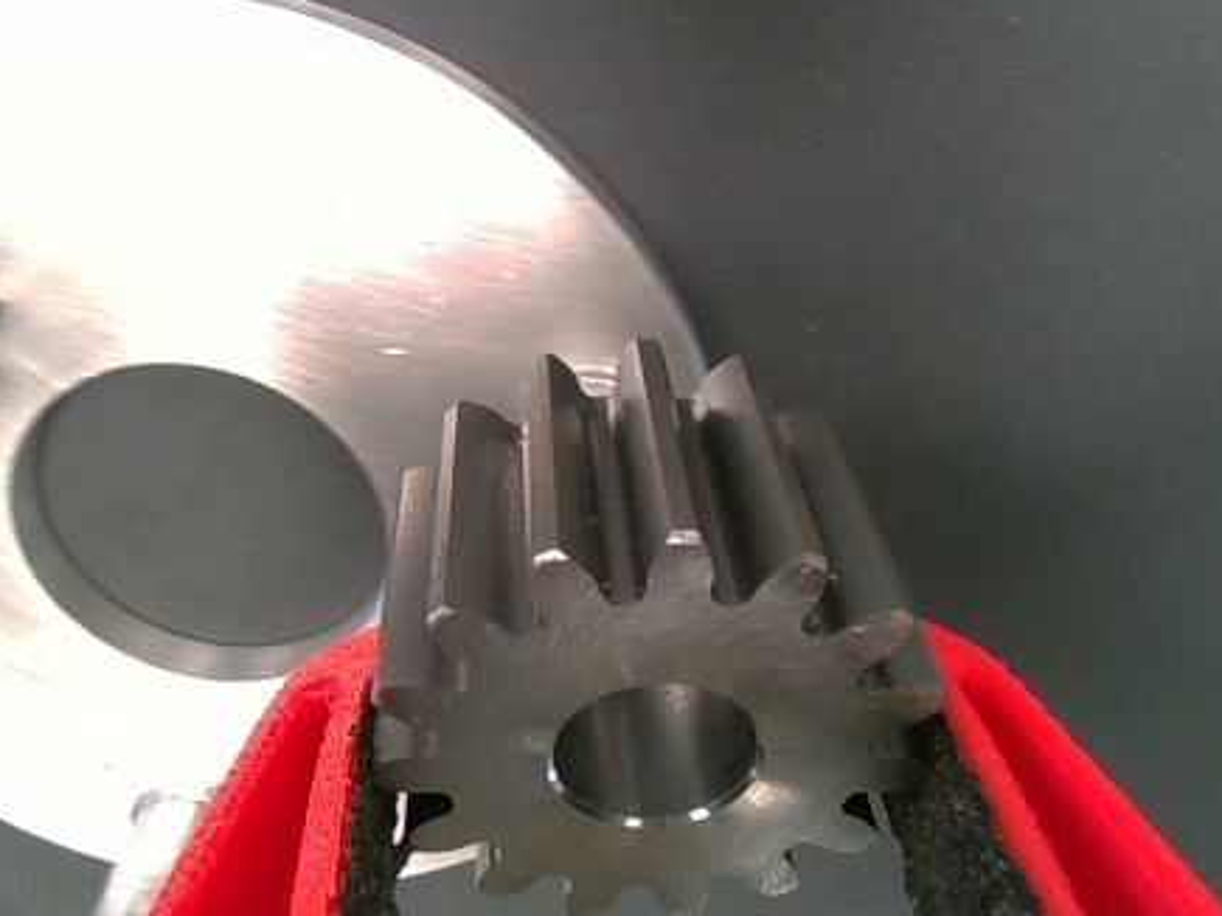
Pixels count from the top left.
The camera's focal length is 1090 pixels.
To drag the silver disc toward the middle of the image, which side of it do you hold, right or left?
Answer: Right
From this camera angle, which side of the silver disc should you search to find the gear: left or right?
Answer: Right
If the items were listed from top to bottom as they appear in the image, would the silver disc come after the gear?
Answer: No
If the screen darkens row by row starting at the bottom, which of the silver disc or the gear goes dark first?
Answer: The gear
